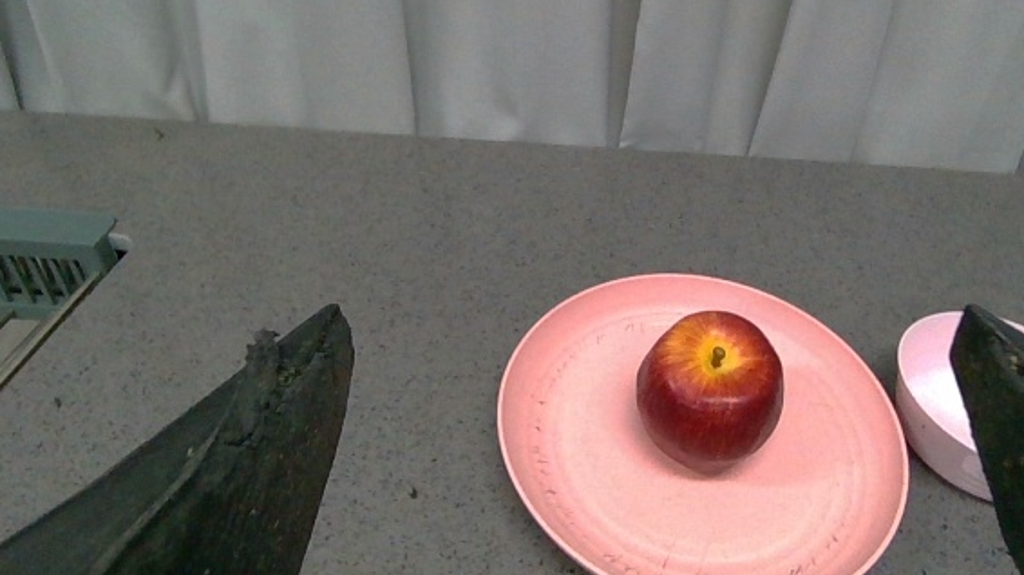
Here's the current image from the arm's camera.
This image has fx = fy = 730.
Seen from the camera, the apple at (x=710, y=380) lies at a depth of 0.37 m.
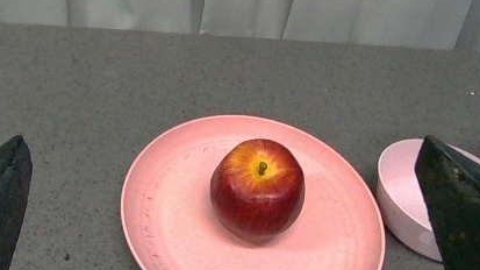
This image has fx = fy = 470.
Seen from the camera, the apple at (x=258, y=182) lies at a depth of 0.37 m.
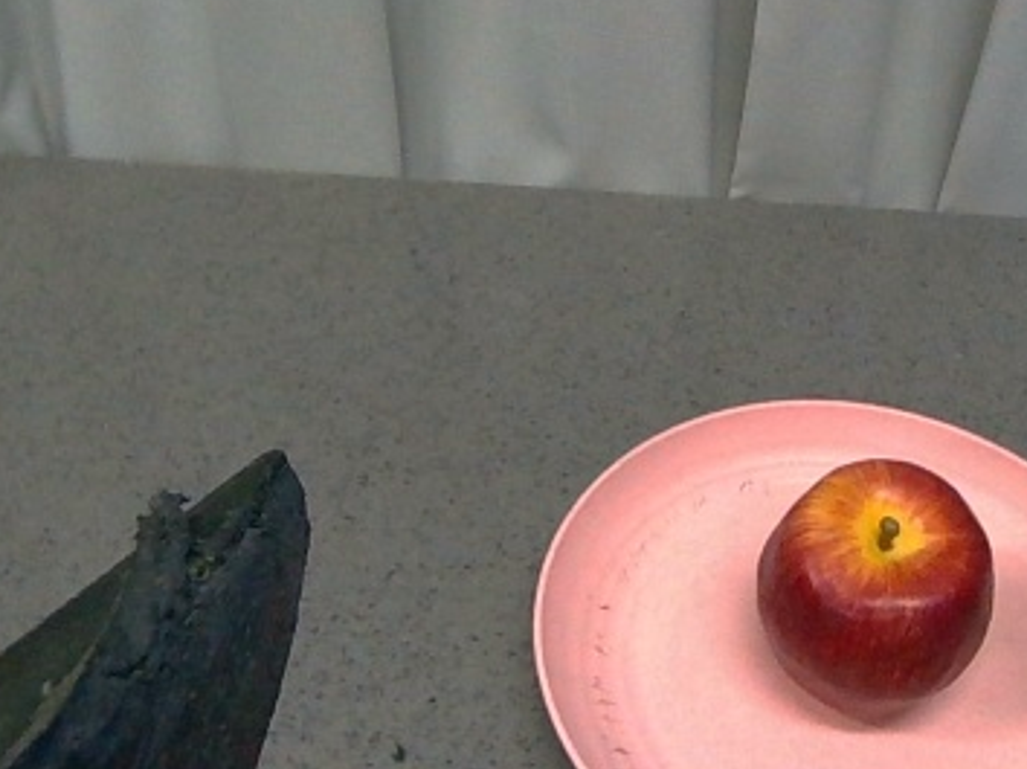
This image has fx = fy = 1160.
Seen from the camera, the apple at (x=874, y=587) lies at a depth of 0.37 m.
